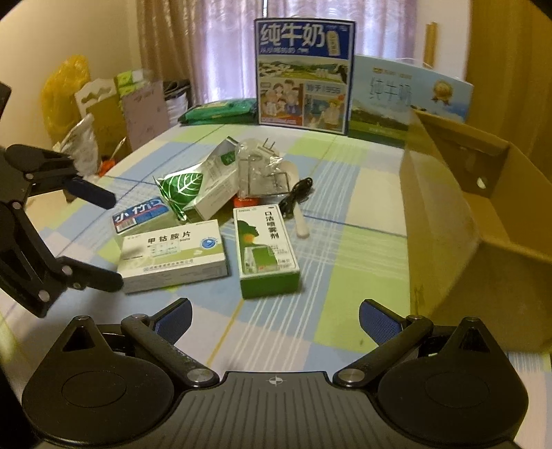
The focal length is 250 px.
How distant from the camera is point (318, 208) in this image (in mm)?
358

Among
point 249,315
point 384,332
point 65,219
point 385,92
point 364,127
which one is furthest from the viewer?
point 364,127

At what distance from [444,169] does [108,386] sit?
10.23 inches

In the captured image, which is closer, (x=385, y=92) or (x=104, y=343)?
(x=104, y=343)

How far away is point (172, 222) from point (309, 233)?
0.178 meters

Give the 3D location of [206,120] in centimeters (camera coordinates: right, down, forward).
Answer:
(-18.3, -31.8, 62.7)

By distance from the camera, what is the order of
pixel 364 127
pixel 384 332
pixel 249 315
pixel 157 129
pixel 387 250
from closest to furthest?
pixel 384 332 < pixel 249 315 < pixel 387 250 < pixel 364 127 < pixel 157 129

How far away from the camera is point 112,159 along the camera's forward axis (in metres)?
1.012

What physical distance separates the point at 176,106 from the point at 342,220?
1.459 metres

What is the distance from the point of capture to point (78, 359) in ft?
0.165

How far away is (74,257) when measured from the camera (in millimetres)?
285

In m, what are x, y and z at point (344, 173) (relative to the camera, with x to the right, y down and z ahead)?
(0.122, -0.113, 0.431)

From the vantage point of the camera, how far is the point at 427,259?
212 mm

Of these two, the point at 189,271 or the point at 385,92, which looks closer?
the point at 189,271

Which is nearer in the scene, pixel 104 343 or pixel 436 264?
pixel 104 343

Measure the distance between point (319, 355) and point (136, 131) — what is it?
1299mm

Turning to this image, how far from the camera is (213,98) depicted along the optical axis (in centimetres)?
150.8

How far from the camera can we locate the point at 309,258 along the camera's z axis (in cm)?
29.0

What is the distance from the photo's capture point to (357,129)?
538 mm

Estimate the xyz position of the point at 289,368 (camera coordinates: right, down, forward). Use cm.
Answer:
(1.2, 10.8, 19.5)

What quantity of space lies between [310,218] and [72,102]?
1523 mm

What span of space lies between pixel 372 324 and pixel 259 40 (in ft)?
1.987

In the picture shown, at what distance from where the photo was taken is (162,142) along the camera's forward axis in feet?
1.838
